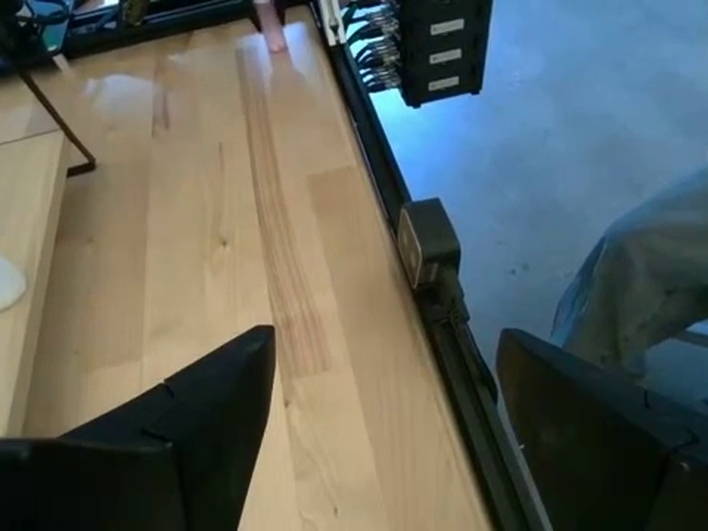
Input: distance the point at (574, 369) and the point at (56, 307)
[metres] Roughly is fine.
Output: Approx. 0.39 metres
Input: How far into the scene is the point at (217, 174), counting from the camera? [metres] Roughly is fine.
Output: Approx. 0.43 metres
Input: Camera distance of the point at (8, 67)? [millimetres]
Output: Approx. 548 millimetres
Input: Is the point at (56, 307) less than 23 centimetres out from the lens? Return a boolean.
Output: False
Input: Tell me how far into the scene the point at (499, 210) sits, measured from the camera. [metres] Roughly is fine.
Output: Approx. 1.38 metres
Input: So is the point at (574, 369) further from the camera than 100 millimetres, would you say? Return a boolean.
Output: False
